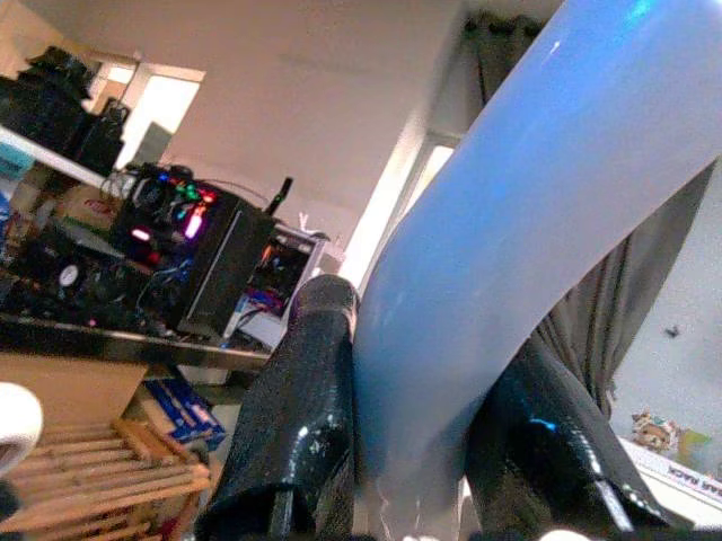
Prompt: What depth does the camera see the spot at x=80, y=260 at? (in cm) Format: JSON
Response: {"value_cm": 103.8}

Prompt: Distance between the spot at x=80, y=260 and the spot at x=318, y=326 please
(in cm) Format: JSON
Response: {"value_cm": 115.5}

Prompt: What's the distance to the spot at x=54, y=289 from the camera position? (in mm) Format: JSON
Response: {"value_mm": 1015}

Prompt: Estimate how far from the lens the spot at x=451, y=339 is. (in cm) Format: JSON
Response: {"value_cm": 6.1}

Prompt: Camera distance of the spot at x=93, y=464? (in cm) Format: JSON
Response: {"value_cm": 90.7}

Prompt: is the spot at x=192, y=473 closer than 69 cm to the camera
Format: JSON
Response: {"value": false}

